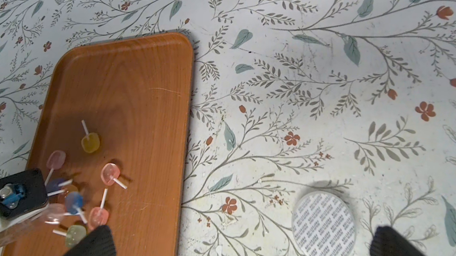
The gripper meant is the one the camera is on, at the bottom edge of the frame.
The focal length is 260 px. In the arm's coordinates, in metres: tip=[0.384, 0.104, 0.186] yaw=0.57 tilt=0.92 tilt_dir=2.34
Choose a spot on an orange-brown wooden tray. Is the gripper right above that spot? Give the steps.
Orange-brown wooden tray: pixel (118, 84)
Spot straight below the gripper: (292, 230)
Offset right in the picture ~ -0.219 m
Offset up in the picture ~ 0.159 m
Picture right, in the arm's axes = (cos(yaw), sin(yaw)) = (cos(0.57), sin(0.57)) = (0.842, 0.540)
Picture up, in the arm's axes = (-sin(yaw), cos(yaw)) = (-0.540, 0.842)
Move = offset right * picture right + offset up * picture up = -0.219 * (0.842, 0.540) + 0.159 * (-0.540, 0.842) = (-0.270, 0.016) m
Goal = tip + move = (0.384, 0.104) + (-0.270, 0.016) = (0.114, 0.120) m
Length of the move = sqrt((-0.270)**2 + 0.016**2) = 0.270 m
Lined up (within 0.02 m)? 0.270 >= 0.02, so no
